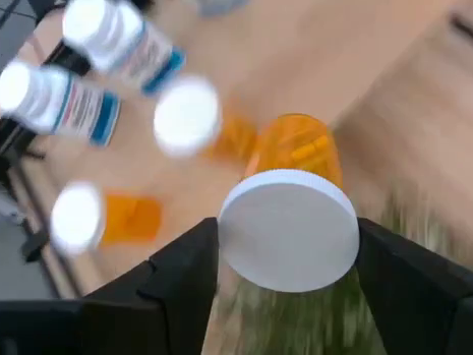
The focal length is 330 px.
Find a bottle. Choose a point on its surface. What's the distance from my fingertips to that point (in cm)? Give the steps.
Where the fingertips would meet: at (289, 229), depth ≈ 10.9 cm
Bottle: at (56, 104), depth ≈ 25.1 cm
Ahead = object depth − fingertip depth = 25.1 − 10.9 = 14.2 cm
Right of the fingertips ≈ -16.4 cm
Down from the fingertips ≈ -7.1 cm
Straight-line distance = √(ahead² + right² + down²) = √(14.2² + (-16.4)² + (-7.1)²) = 22.8 cm
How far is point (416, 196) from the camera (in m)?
0.334
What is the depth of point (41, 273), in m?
0.527
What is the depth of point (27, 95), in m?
0.235
